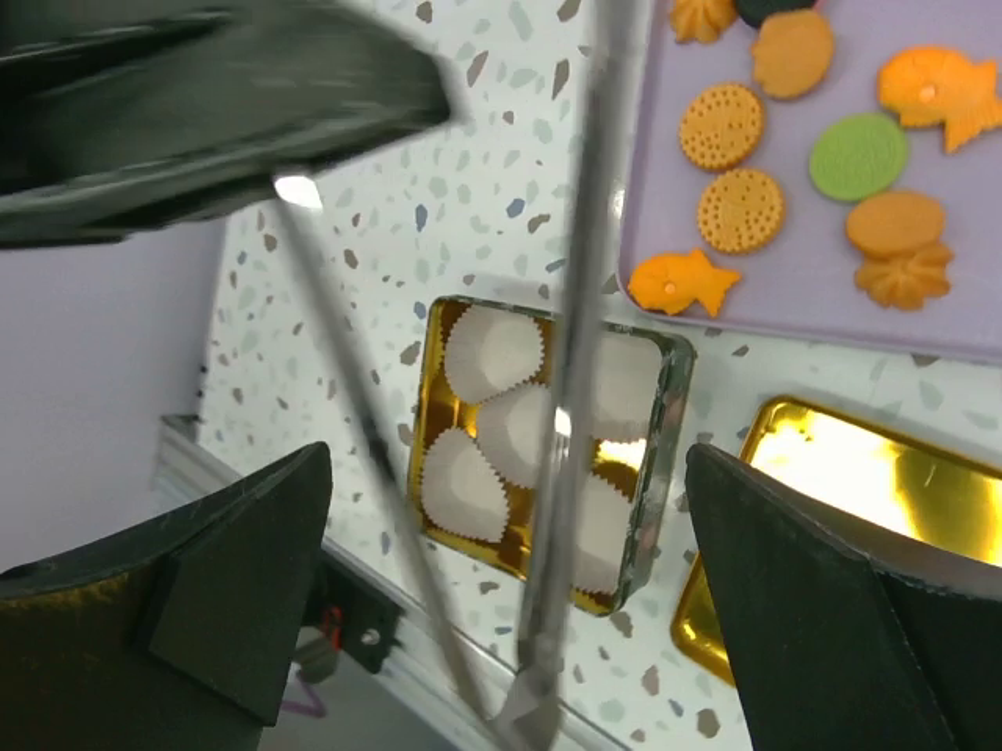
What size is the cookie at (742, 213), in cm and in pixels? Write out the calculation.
Physical size ~ 4.7 cm
Edges: (712, 183), (769, 240)
Apparent size = sqrt((769 - 712)**2 + (240 - 183)**2) = 81 px
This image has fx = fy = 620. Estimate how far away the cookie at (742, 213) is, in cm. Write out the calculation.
Distance from the camera = focal length * physical size / apparent size = 620 * 4.7 / 81 = 36.0 cm
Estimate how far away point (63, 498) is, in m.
0.646
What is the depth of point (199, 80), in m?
0.107
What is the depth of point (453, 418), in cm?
44.1
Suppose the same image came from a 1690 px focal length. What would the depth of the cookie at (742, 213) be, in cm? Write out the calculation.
Distance from the camera = focal length * physical size / apparent size = 1690 * 4.7 / 81 = 98.1 cm
